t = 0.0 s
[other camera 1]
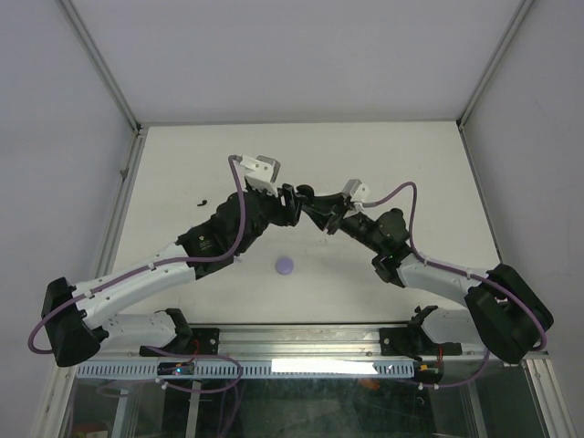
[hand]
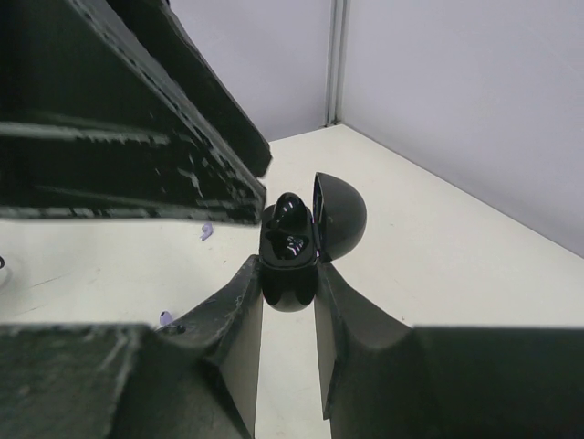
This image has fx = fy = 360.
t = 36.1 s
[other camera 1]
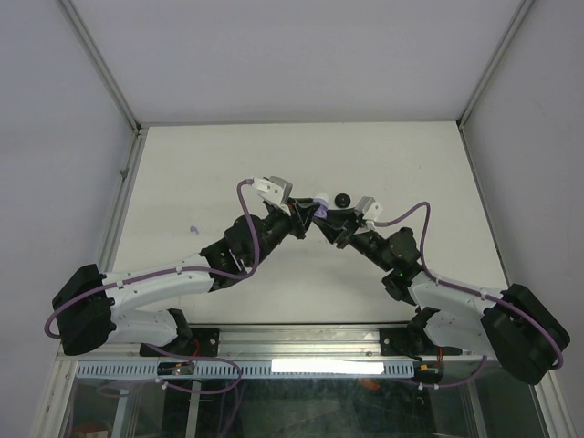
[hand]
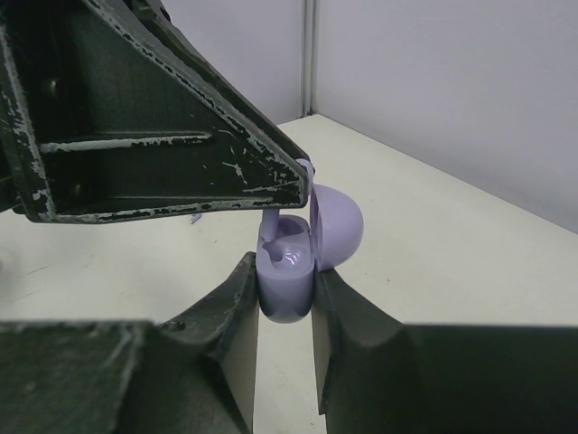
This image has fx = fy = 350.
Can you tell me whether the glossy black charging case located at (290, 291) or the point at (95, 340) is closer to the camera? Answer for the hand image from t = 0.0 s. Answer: The point at (95, 340)
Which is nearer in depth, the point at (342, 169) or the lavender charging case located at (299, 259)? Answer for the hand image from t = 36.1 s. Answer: The lavender charging case located at (299, 259)
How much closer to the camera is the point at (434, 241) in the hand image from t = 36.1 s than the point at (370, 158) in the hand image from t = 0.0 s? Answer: 225 millimetres
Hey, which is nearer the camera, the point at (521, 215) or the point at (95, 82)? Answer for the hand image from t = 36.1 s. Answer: The point at (95, 82)
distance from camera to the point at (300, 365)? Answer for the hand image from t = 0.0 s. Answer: Around 361 millimetres
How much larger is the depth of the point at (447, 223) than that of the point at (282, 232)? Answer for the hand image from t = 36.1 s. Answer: Around 387 millimetres
